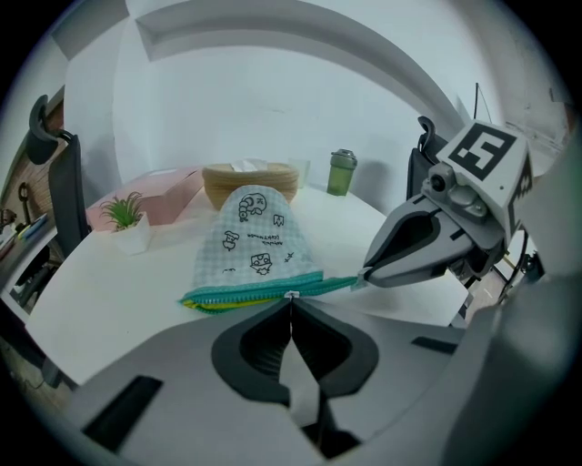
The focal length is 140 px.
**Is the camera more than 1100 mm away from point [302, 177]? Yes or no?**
No.

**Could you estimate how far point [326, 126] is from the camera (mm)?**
Its depth is about 509 mm.

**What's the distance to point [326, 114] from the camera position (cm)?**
I'd say 47.6 cm.

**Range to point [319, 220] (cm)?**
Roughly 29.0 cm.

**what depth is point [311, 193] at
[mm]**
447 mm from the camera.

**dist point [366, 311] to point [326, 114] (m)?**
That's roughly 0.695 m.

